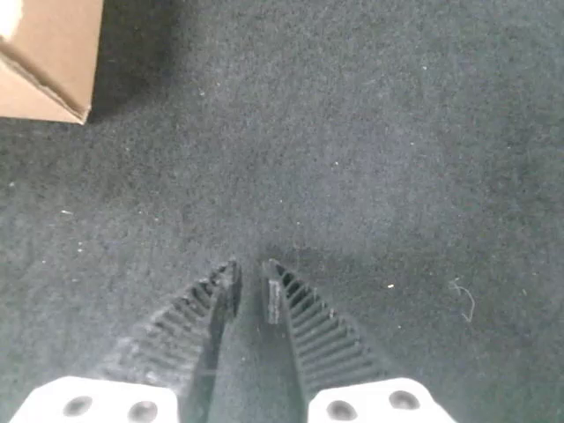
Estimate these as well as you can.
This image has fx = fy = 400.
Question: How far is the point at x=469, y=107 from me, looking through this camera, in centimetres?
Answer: 15.2

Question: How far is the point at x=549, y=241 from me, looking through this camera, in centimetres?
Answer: 14.9

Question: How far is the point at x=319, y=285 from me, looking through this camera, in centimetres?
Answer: 14.2

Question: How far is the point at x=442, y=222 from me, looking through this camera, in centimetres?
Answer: 14.7

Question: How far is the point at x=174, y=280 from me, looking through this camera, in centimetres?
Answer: 13.8

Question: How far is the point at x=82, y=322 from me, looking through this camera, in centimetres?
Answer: 13.4

